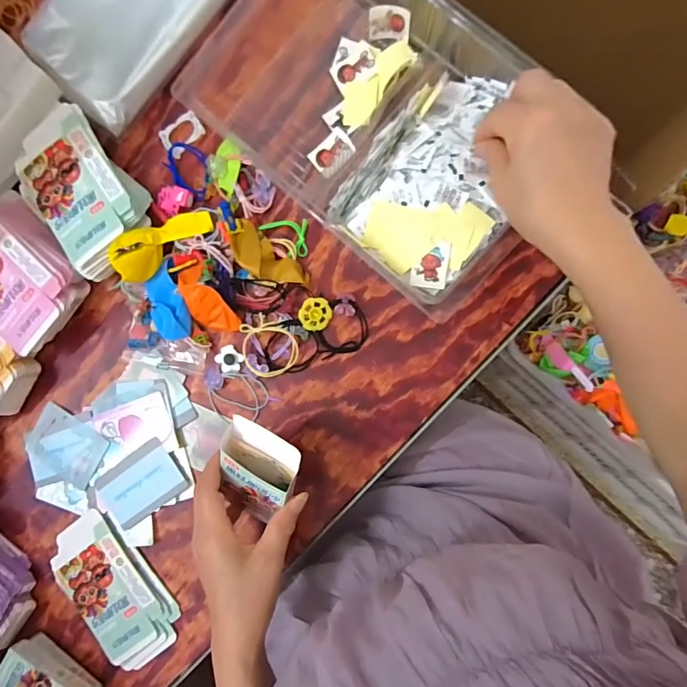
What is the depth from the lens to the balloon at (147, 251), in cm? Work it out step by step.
Edge pixels: (120, 278), (208, 211)
Real size across the view ≈ 10.9 cm
Apparent size = sqrt((208 - 120)^2 + (278 - 211)^2) = 111 px
Focal length ≈ 440 px
Depth = focal length * real size / apparent size = 440 * 10.9 / 111 = 43.2 cm
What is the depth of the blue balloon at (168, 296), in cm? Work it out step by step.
Edge pixels: (158, 269), (188, 337)
Real size across the view ≈ 7.4 cm
Apparent size = sqrt((188 - 158)^2 + (337 - 269)^2) = 74 px
Depth = focal length * real size / apparent size = 440 * 7.4 / 74 = 44.0 cm
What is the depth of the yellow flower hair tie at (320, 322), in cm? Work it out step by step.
Edge pixels: (299, 325), (368, 325)
Real size across the view ≈ 6.7 cm
Apparent size = 368 - 299 = 69 px
Depth = focal length * real size / apparent size = 440 * 6.7 / 69 = 42.7 cm
